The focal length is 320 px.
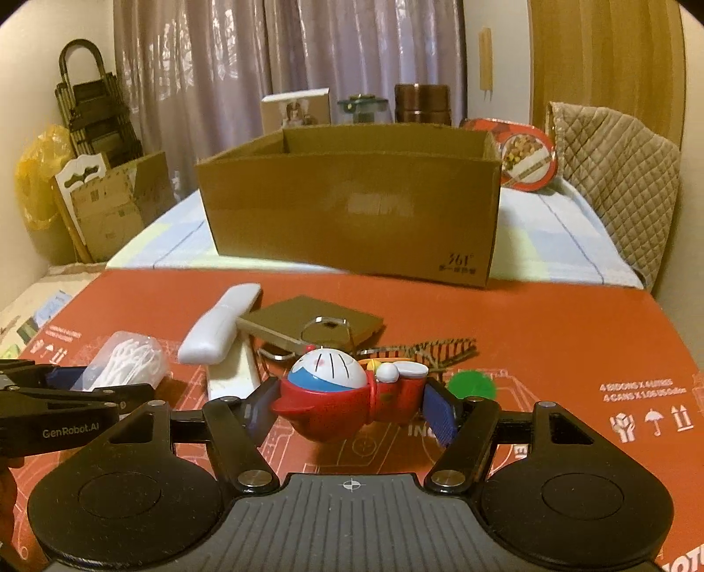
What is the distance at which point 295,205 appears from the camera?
0.323 meters

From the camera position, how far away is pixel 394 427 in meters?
0.201

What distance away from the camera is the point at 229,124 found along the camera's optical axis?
4.647 feet

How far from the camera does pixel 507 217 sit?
445 millimetres

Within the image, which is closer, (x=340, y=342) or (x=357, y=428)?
(x=357, y=428)

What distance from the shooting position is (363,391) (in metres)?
0.122

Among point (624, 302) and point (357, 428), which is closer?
point (357, 428)

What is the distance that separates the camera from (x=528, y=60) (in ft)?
1.612

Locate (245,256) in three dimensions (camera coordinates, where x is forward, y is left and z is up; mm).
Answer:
(396, 132, 60)

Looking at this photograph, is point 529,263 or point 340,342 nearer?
point 340,342

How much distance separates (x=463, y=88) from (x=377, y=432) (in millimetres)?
1472

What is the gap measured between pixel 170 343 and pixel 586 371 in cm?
37.1

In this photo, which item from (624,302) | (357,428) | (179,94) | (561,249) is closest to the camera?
(357,428)

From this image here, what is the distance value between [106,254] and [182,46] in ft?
3.683

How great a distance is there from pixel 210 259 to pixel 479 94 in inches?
43.26

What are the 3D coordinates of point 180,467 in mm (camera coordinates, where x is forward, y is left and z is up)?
(56, 36, -34)

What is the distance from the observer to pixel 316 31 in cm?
108.7

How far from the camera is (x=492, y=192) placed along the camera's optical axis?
249 millimetres

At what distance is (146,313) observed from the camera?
0.324m

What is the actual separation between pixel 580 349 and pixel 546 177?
0.408 meters

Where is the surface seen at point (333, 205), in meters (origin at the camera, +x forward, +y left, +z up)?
(0.310, 0.017, 0.096)

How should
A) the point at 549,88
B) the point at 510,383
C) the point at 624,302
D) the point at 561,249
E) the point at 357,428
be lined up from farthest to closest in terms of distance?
the point at 549,88 → the point at 561,249 → the point at 624,302 → the point at 510,383 → the point at 357,428

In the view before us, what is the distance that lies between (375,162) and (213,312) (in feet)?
0.615
